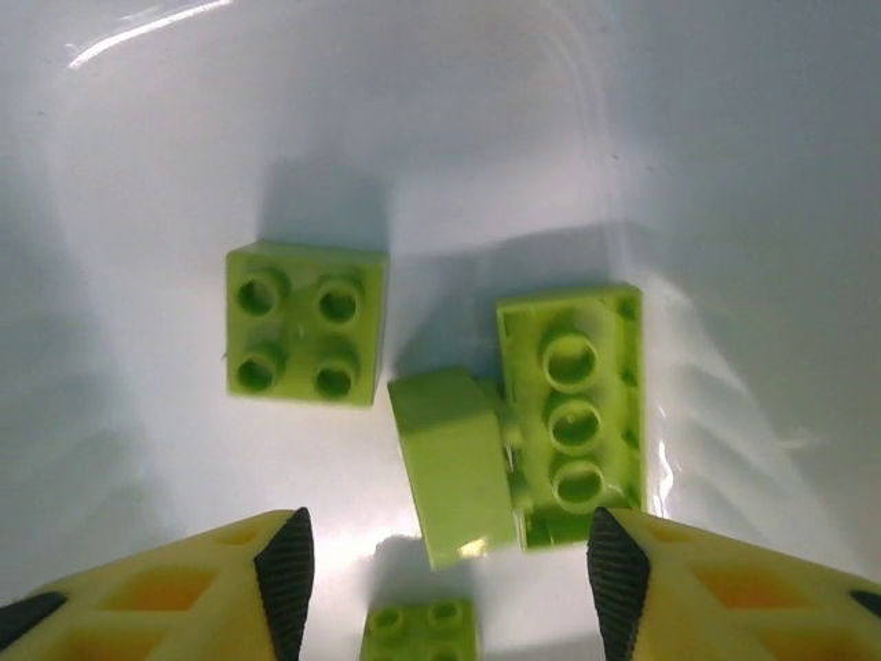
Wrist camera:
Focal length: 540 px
Is the green lego seen at (304,306) left or right of the gripper, and by how much, in cm? 3.0 left
How far forward, along the gripper's axis, is the green lego seen at (304,306) from the tips of the jaws, in cm? Digits only. 3.3
Does the hand have to go higher or lower in its camera image to point at the green lego seen at (304,306)? up
